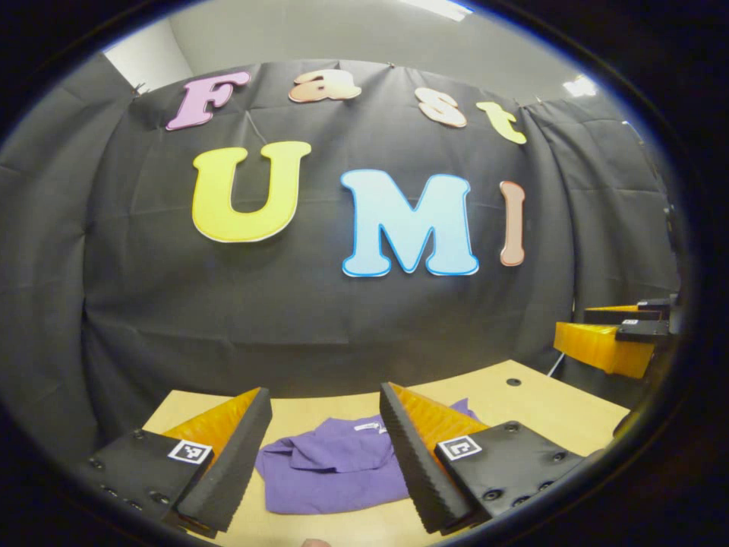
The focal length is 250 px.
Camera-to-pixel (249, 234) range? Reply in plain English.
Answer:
Maybe 581 millimetres.
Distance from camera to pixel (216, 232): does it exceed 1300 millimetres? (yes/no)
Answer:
no
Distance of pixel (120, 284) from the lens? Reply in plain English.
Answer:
It's 472 millimetres away.
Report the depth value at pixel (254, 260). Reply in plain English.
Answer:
573 millimetres from the camera.
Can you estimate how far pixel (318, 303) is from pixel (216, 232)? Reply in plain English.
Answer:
About 359 millimetres, straight-line.
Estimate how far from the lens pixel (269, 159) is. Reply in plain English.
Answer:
Its depth is about 613 millimetres.
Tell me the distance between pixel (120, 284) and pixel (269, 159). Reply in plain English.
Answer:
Estimated: 665 millimetres.
